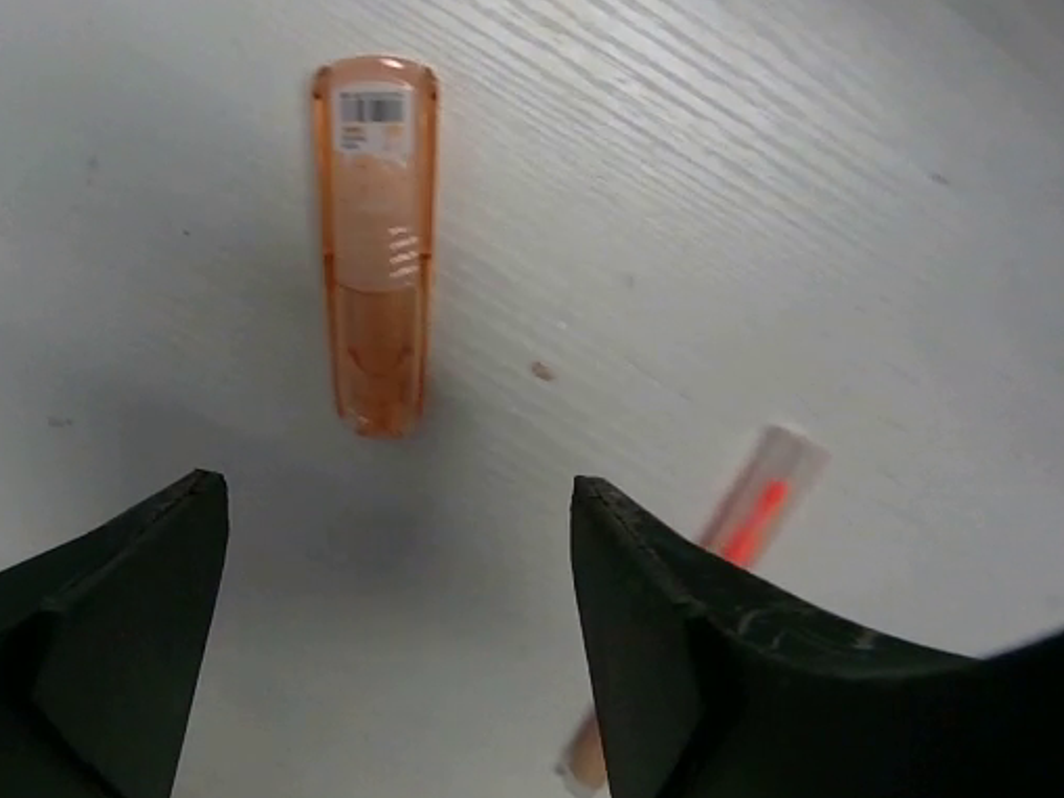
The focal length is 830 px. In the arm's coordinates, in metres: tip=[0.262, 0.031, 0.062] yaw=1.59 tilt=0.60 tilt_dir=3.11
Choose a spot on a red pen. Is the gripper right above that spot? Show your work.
Red pen: at (752, 520)
Going straight down, the gripper lands at: (396, 411)
Gap right in the image ≈ 0.093 m
Gap up in the image ≈ -0.033 m
Image right, in the arm's axes = (cos(yaw), sin(yaw)) = (cos(1.59), sin(1.59)) = (-0.019, 1.000)
Image up, in the arm's axes = (-sin(yaw), cos(yaw)) = (-1.000, -0.019)
Move = gap right * image right + gap up * image up = 0.093 * (-0.019, 1.000) + (-0.033) * (-1.000, -0.019) = (0.031, 0.094) m
Target = tip + move = (0.262, 0.031) + (0.031, 0.094) = (0.293, 0.125) m
Distance to move = sqrt(0.031^2 + 0.094^2) = 0.099 m
Lined up (within 0.02 m)? 0.099 >= 0.02, so no
